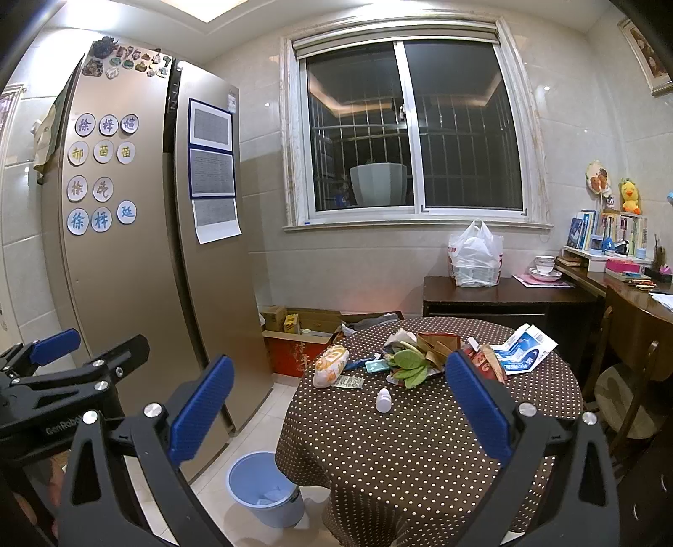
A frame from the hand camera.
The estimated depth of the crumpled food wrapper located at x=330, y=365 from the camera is 44.5 centimetres.
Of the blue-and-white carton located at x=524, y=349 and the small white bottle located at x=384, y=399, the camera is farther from the blue-and-white carton.
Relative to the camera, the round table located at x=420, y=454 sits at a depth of 27.2 centimetres.
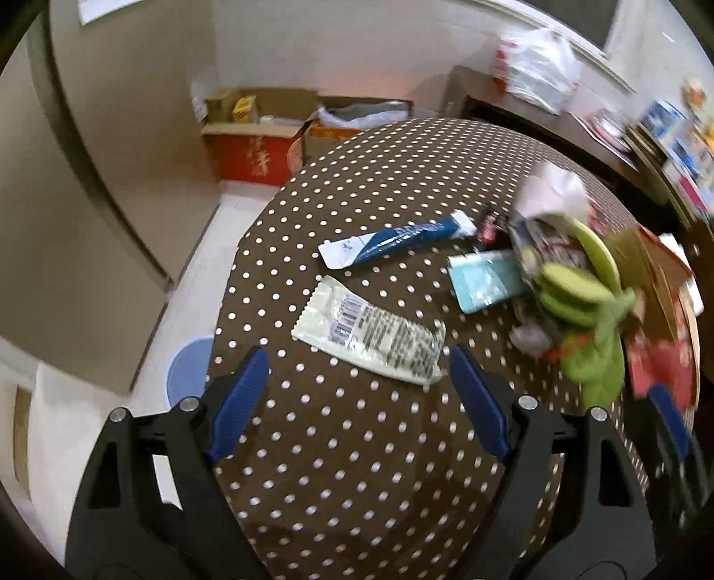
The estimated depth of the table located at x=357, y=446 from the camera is 11.3 centimetres.
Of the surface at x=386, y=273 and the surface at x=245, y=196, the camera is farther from the surface at x=245, y=196.
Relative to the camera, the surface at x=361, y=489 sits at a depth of 10.1 centimetres.
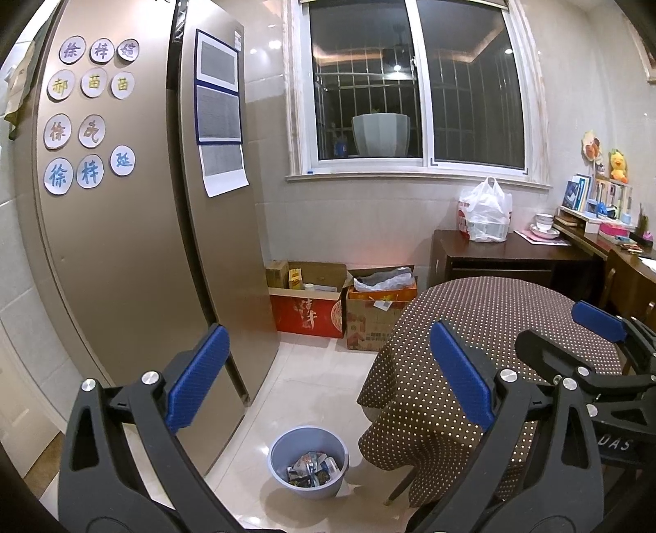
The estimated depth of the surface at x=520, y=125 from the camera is 107.8 centimetres.
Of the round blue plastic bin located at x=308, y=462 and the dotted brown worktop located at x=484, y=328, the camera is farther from the round blue plastic bin.
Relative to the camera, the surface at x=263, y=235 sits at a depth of 159.6 centimetres.
